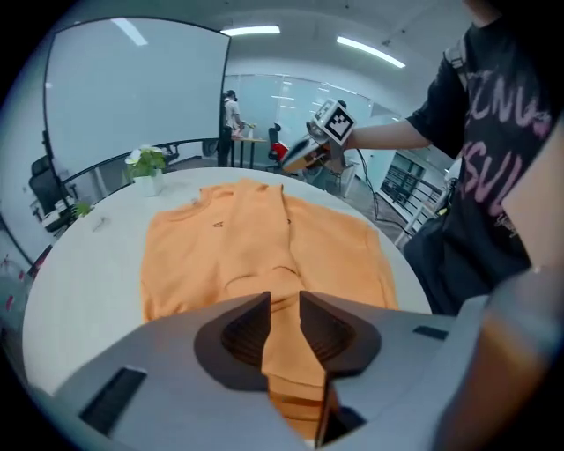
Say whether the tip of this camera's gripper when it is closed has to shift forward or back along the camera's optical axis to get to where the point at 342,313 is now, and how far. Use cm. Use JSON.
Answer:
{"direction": "back", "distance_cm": 4.3}

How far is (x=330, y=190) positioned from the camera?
264.8 centimetres

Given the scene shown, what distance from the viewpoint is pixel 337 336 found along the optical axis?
0.064m

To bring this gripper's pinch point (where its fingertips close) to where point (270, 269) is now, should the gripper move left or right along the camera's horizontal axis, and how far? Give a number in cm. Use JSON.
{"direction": "left", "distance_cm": 2.6}

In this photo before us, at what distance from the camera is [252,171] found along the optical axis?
1.906 ft

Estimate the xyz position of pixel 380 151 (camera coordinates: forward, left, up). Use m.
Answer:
(2.964, -2.797, 2.166)

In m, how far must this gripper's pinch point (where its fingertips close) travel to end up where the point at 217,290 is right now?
0.096

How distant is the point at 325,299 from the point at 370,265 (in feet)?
0.561

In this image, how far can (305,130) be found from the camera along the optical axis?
275.9 centimetres

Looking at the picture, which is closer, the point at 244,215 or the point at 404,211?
the point at 244,215

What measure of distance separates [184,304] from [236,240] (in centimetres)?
12.6

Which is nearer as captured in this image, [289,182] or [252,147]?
[289,182]

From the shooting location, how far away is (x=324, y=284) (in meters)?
0.177

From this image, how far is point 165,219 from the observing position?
0.212m

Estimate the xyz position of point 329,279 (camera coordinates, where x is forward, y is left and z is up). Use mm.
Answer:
(186, -71, -78)

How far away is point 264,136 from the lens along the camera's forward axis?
2907 millimetres

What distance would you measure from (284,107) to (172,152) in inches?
105.24

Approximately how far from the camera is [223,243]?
0.658ft

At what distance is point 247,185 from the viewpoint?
1.147 feet

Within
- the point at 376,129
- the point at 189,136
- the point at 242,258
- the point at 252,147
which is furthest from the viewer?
the point at 252,147

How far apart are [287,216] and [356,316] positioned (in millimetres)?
260

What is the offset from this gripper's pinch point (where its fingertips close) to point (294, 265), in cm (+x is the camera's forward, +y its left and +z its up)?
(8.9, -1.2, -0.5)

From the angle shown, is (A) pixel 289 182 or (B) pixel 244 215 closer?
(B) pixel 244 215

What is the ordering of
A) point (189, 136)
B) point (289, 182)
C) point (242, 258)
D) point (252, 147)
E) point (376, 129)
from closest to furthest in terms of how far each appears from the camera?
point (242, 258), point (376, 129), point (289, 182), point (189, 136), point (252, 147)

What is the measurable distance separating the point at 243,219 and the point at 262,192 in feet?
0.356

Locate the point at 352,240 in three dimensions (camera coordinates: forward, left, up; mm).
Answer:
(262, -151, -28)

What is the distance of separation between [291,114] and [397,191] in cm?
348.0
